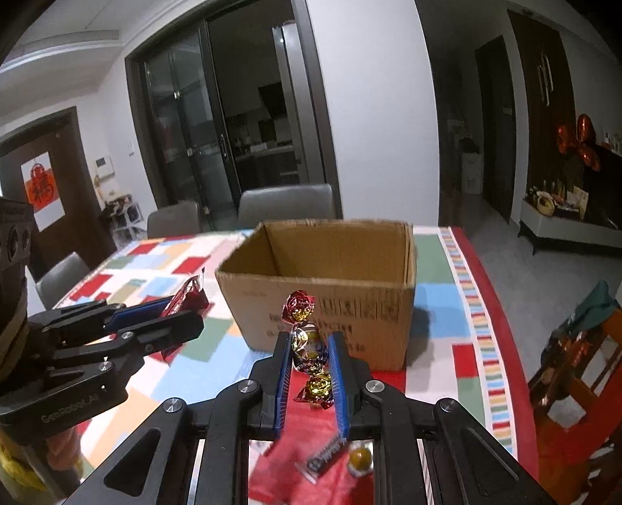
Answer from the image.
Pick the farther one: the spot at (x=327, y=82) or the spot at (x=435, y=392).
spot at (x=327, y=82)
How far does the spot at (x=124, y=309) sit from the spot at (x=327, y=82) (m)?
1.408
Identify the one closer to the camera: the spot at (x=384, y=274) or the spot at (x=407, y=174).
spot at (x=384, y=274)
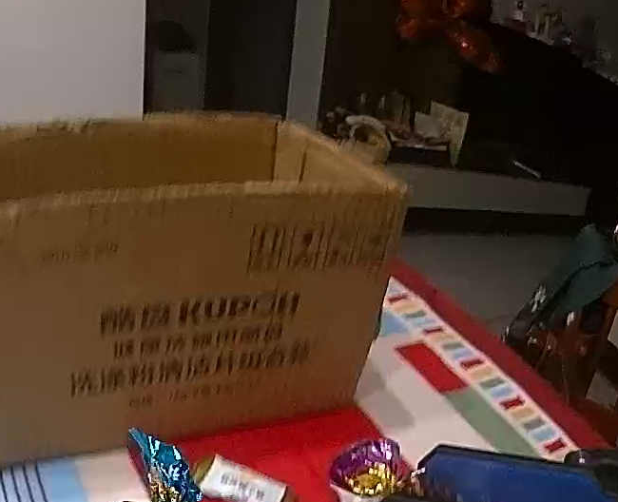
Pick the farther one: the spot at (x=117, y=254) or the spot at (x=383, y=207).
spot at (x=383, y=207)
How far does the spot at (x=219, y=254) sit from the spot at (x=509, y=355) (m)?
0.315
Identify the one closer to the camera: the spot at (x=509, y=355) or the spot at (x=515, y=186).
spot at (x=509, y=355)
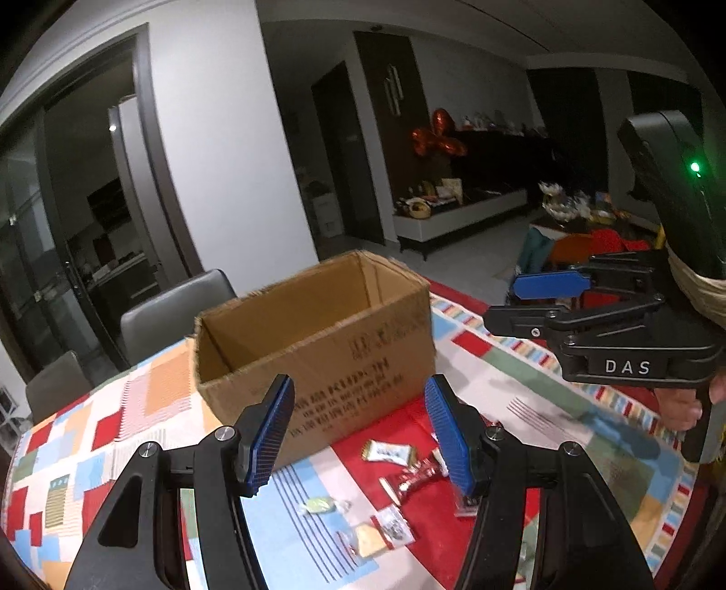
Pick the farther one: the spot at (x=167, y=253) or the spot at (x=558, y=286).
spot at (x=167, y=253)
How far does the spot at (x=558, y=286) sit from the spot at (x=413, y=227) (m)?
2.309
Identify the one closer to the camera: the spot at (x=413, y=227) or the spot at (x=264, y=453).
spot at (x=264, y=453)
